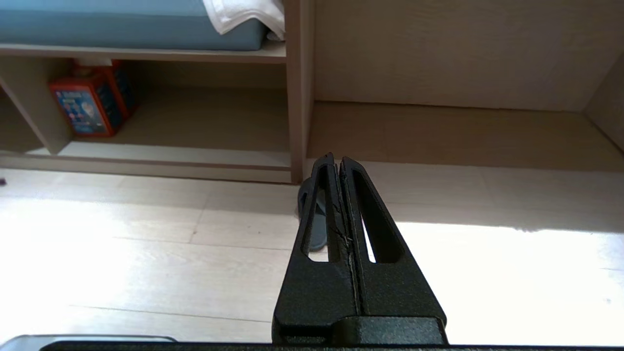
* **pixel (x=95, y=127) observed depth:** 1.08 metres
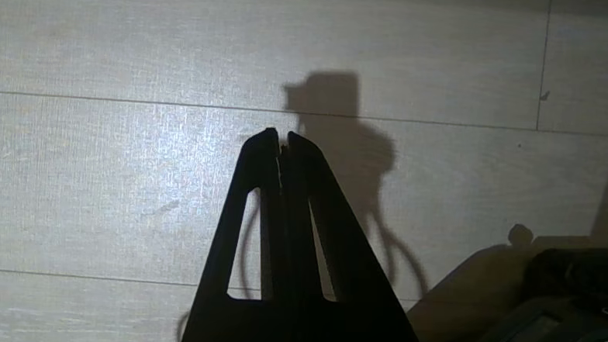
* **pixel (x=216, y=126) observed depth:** 0.54 metres
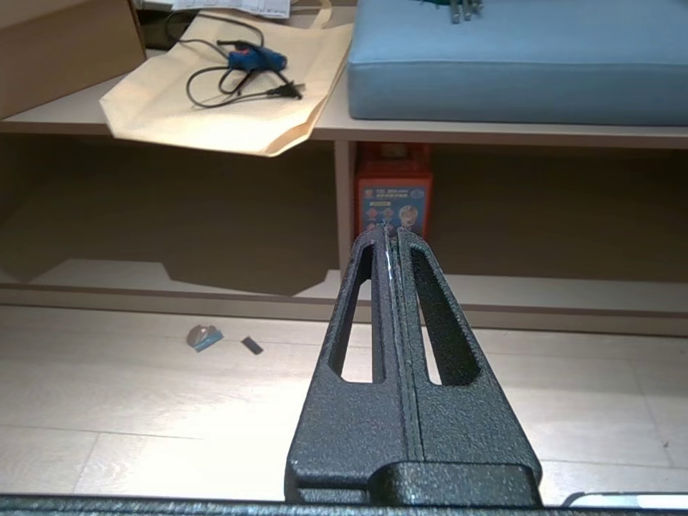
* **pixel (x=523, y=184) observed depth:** 1.09 metres
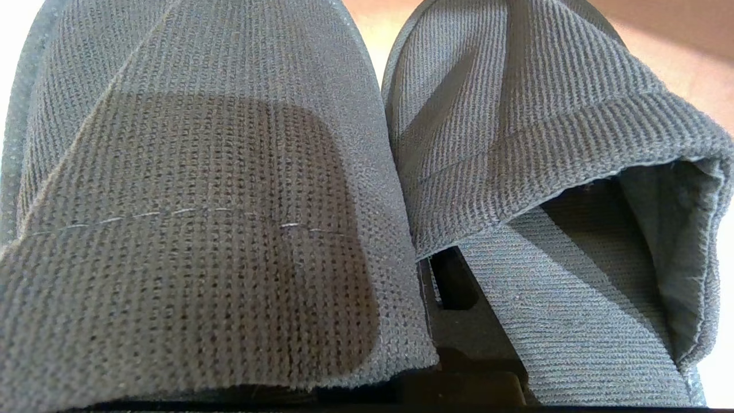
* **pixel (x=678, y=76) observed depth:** 0.55 metres
